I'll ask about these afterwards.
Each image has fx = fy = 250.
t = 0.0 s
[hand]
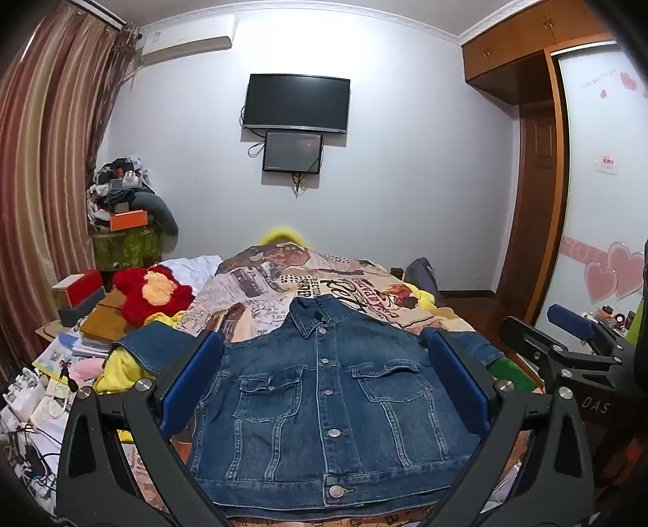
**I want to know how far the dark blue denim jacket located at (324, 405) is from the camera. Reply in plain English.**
I'd estimate 0.339 m.

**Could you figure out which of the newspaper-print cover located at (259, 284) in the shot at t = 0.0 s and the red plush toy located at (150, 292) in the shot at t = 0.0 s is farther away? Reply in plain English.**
It's the newspaper-print cover.

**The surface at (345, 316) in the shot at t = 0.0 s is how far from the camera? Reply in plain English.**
Around 0.598 m.

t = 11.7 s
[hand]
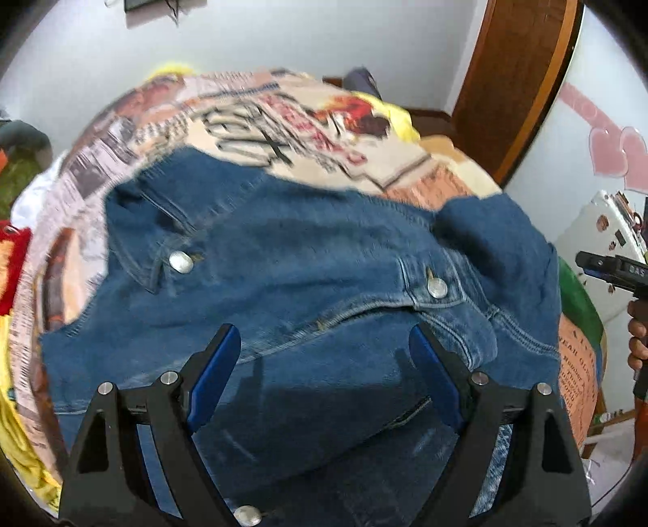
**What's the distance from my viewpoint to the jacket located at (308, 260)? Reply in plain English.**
That's 0.203 m.

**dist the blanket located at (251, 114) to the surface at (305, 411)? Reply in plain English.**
Just about 0.368 m.

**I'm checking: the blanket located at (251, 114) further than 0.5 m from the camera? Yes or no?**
No.

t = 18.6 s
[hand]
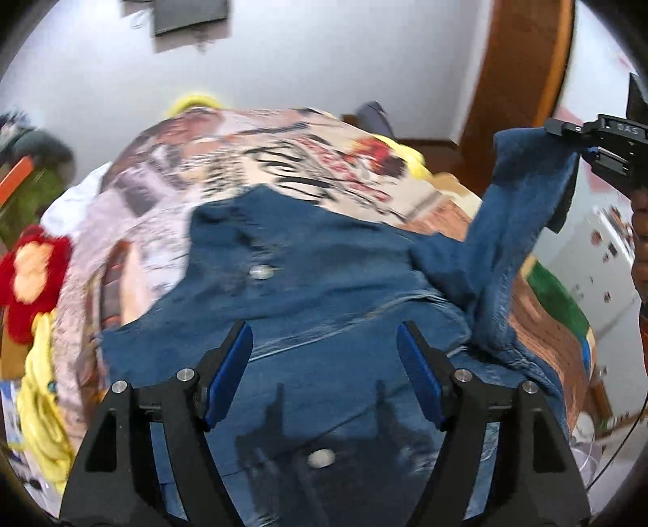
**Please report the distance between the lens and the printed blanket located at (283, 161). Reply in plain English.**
Approximately 0.398 m.

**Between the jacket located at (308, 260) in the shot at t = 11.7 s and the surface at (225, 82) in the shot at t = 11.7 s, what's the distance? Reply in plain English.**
I get 0.590 m.

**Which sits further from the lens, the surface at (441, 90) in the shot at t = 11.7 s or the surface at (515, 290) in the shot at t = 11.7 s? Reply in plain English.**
The surface at (441, 90) in the shot at t = 11.7 s is more distant.

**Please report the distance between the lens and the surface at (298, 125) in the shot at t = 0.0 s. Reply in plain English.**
Close to 1.550 m.

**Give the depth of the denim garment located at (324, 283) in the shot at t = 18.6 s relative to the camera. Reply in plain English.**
It's roughly 0.275 m from the lens.

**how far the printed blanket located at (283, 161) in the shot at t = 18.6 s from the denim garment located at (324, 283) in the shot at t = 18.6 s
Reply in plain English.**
Approximately 0.240 m.

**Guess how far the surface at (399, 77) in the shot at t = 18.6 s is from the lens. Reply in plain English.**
Roughly 1.345 m from the viewpoint.

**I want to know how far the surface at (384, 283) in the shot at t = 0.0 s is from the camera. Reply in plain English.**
0.939 m.

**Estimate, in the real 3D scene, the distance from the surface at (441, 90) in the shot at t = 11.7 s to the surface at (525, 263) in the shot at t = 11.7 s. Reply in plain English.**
Somewhere around 2.160 m.

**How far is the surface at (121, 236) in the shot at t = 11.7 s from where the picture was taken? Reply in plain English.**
About 0.171 m from the camera.

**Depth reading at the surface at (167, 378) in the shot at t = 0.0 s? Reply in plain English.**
The camera is 0.076 m from the surface at (167, 378) in the shot at t = 0.0 s.

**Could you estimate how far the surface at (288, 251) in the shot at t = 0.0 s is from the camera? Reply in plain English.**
The depth is 1.090 m.

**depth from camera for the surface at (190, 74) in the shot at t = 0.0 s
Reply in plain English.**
Roughly 1.354 m from the viewpoint.

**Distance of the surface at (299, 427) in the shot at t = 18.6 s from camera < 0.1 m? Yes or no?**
No.

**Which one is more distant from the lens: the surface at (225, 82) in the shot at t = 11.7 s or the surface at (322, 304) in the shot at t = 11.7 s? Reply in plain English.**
The surface at (225, 82) in the shot at t = 11.7 s lies farther out.

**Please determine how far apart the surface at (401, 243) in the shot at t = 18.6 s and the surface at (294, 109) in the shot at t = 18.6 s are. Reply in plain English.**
~0.637 m

